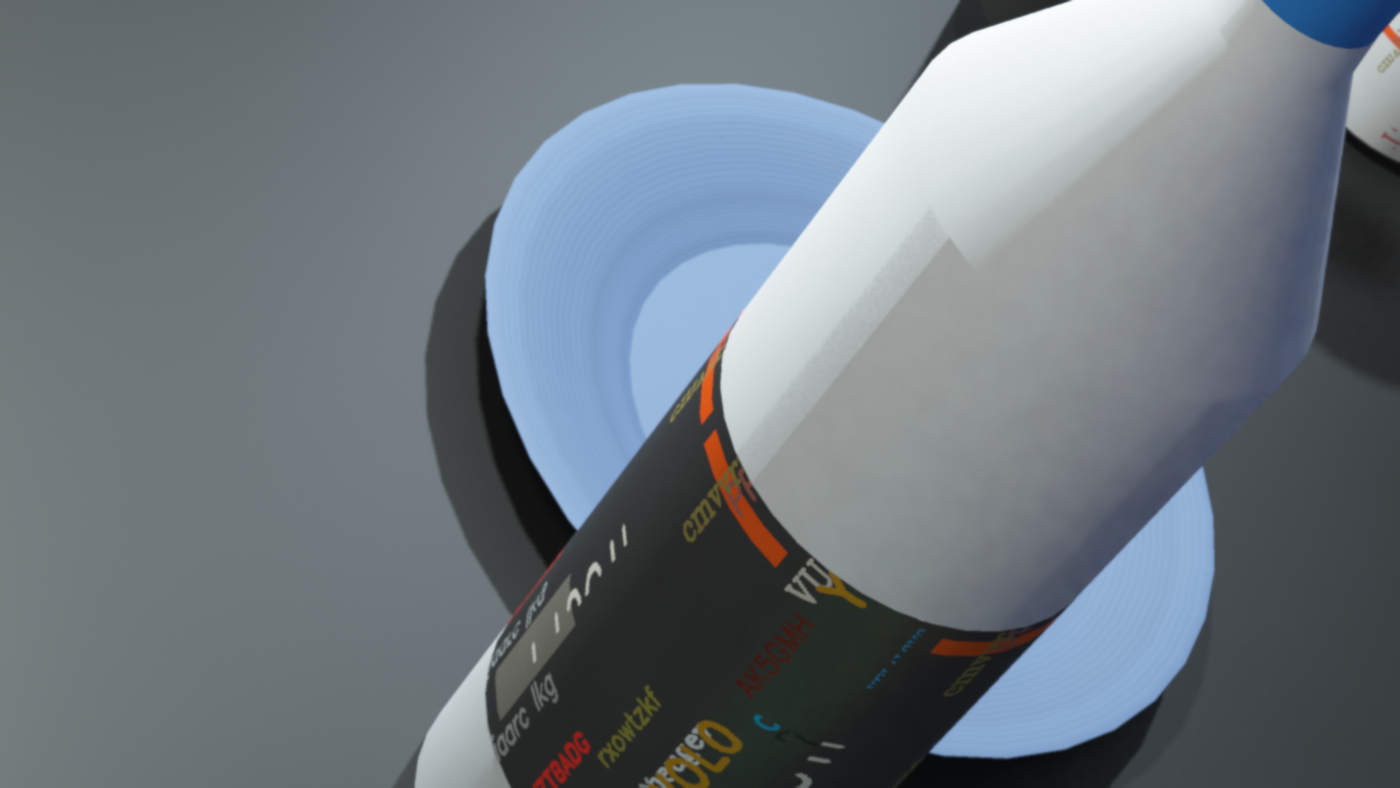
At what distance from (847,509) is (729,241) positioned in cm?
29.2

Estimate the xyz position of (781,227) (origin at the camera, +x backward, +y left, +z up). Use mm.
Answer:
(-944, -22, 46)

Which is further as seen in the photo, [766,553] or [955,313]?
[766,553]

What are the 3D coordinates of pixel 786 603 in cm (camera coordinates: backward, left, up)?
(-66.8, -1.7, -4.1)

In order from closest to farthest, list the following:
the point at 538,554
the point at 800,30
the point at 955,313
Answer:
the point at 955,313, the point at 538,554, the point at 800,30

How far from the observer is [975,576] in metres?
0.651

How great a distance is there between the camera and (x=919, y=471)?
635mm

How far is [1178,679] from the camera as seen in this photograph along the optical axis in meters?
0.917

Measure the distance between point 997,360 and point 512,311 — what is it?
0.884ft

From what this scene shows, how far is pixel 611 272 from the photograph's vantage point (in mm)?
899

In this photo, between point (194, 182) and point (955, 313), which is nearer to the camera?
point (955, 313)

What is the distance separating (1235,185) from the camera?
1.960ft

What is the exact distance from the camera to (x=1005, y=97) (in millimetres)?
613

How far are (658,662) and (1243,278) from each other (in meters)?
0.156

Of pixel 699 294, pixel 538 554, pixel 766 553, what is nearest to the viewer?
pixel 766 553

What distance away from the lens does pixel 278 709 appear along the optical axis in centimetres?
77.6

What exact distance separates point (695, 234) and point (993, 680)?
25.7 cm

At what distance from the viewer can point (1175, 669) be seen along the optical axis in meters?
0.894

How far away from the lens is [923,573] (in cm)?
65.2

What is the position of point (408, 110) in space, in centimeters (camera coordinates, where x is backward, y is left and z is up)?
(-91.3, 7.7, 7.5)

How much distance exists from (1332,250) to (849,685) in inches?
17.04

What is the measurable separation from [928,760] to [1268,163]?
29.5 centimetres

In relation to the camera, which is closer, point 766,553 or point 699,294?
point 766,553
